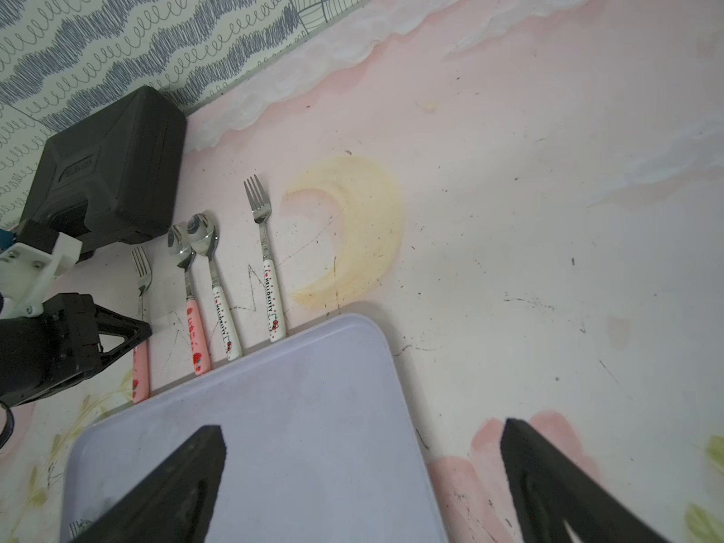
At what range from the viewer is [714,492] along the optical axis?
16.6cm

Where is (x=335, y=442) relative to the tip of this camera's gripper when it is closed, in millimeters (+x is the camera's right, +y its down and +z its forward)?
(-21, 78, 148)

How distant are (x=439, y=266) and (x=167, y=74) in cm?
46.4

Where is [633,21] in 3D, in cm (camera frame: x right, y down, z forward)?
(22.8, -19.6, 25.4)

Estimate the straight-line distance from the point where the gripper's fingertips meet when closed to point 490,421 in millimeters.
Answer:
152

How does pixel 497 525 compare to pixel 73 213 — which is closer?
pixel 497 525

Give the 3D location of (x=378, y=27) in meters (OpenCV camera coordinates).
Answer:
(0.019, -0.277, 0.367)

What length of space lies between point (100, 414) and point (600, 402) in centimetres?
48.1

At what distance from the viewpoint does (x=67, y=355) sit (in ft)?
0.824

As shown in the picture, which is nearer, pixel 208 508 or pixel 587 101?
pixel 208 508

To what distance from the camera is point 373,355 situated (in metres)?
0.252

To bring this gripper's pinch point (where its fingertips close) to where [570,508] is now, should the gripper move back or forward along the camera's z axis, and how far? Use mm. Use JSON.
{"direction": "back", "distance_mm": 28}

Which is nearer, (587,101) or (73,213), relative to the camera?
(587,101)

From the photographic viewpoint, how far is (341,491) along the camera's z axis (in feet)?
0.760

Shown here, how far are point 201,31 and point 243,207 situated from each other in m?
0.241

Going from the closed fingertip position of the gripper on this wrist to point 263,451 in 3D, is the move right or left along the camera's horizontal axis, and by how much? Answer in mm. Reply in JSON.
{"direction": "left", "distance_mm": 85}

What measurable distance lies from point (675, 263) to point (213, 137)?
0.499 metres

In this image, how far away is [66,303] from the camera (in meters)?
0.260

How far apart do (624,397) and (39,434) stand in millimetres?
601

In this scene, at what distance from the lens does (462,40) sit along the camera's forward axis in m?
0.313

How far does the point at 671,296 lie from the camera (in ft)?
0.639

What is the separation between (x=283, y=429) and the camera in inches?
10.32

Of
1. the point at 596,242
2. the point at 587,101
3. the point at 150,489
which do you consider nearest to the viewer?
the point at 150,489

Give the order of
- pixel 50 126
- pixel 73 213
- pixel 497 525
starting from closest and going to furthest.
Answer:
pixel 497 525 < pixel 73 213 < pixel 50 126

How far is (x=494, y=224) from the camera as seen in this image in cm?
24.8

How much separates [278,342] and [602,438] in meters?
0.244

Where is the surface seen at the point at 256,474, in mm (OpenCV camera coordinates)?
(-90, 161, 260)
